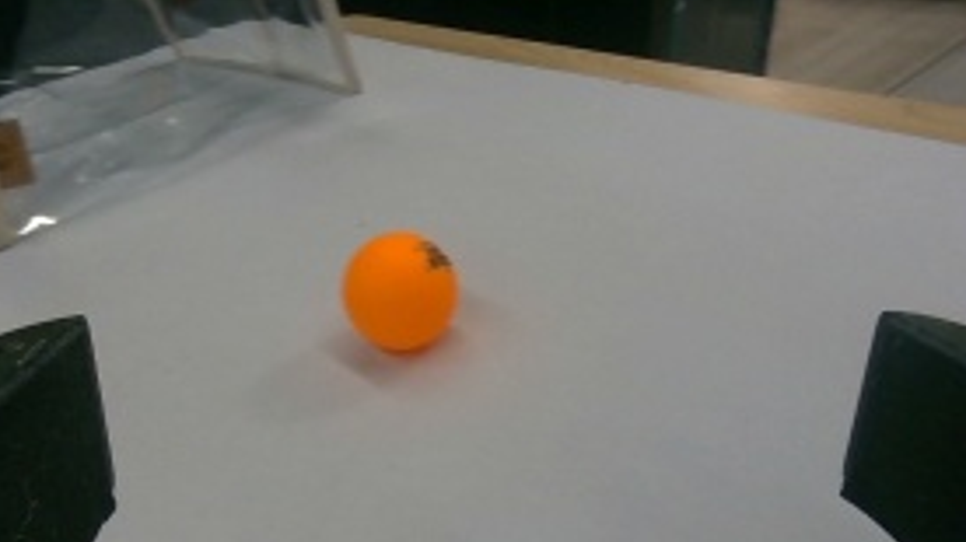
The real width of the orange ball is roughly 3.7 cm.
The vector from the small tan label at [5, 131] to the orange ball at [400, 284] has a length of 23.5 cm.
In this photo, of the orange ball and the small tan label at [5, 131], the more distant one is the small tan label.
